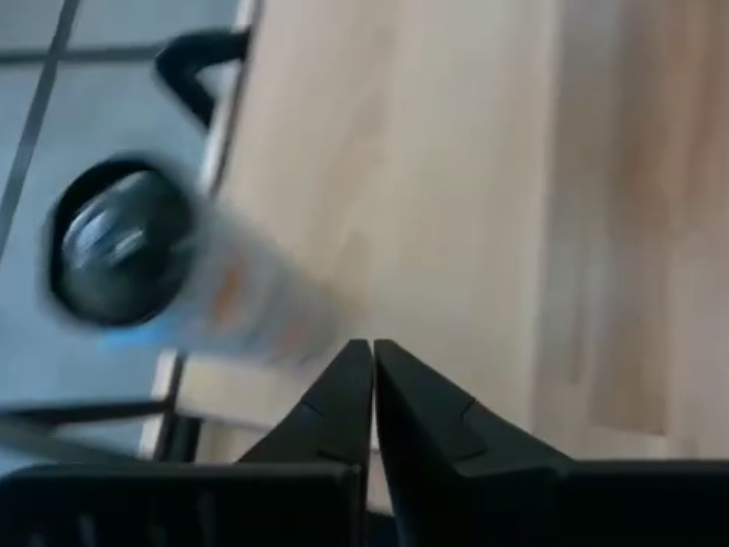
depth from camera for the point at (23, 307)
[cm] 141.7 centimetres
What's the depth of the point at (210, 237) in this frame in cm? 14.3 centimetres
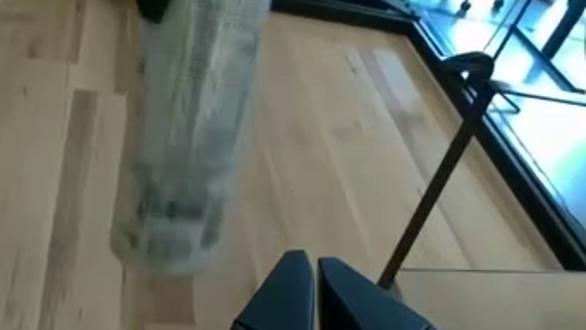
depth from camera for the point at (567, 21)
[cm] 342.8 centimetres
What's the depth of the point at (475, 35) in this frame in cm? 340.3 centimetres
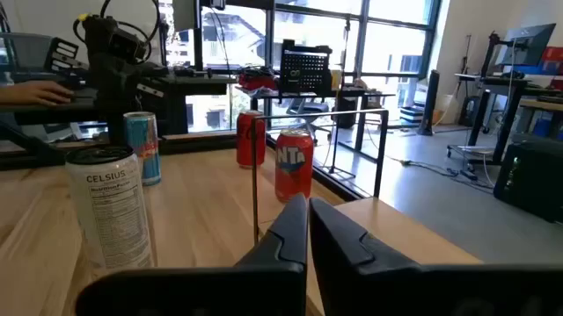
depth from camera for the point at (471, 86)
[cm] 493.9 centimetres
What's the depth of the point at (518, 219) in this frame in cm? 218.6 centimetres
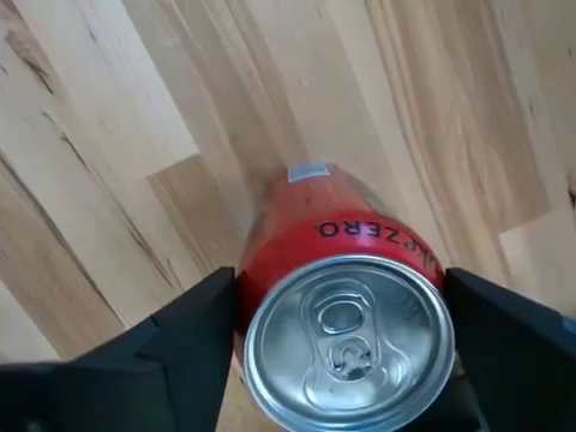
depth from camera for the point at (46, 101)
[cm] 19.9 centimetres
What's the depth of the point at (408, 51) in this frame in cm? 19.1 centimetres
